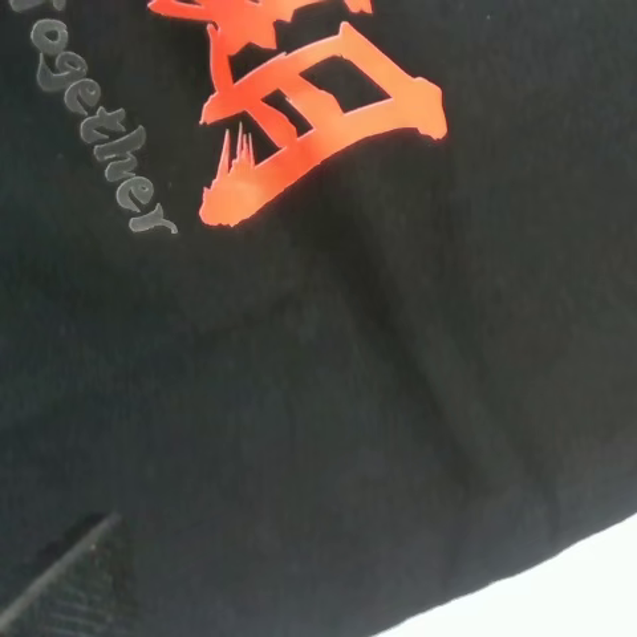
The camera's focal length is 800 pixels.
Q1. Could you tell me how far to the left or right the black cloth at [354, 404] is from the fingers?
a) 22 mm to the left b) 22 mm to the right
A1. a

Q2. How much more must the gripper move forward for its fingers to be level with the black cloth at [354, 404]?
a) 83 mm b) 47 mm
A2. a

